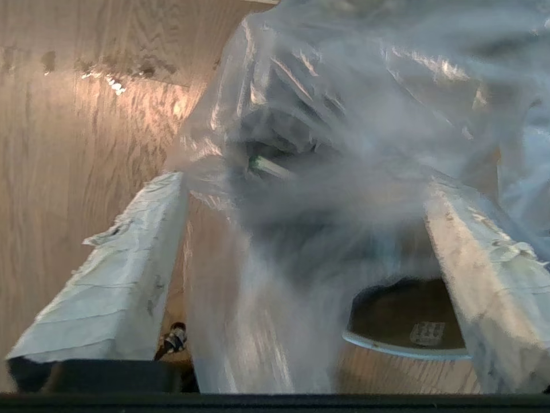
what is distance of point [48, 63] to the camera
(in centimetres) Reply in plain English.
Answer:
From where the picture was taken, point [48, 63] is about 70.1 centimetres away.
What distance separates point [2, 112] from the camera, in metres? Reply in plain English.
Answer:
Point [2, 112] lies at roughly 0.780 metres from the camera.
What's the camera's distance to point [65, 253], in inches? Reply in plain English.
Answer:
The range from the camera to point [65, 253] is 29.9 inches.
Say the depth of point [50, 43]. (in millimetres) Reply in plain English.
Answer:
Along the camera's viewing axis, point [50, 43] is 692 millimetres out.
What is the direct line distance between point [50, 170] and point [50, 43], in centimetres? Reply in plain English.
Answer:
Measured point to point, point [50, 170] and point [50, 43] are 24.1 centimetres apart.
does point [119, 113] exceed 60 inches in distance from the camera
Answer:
No
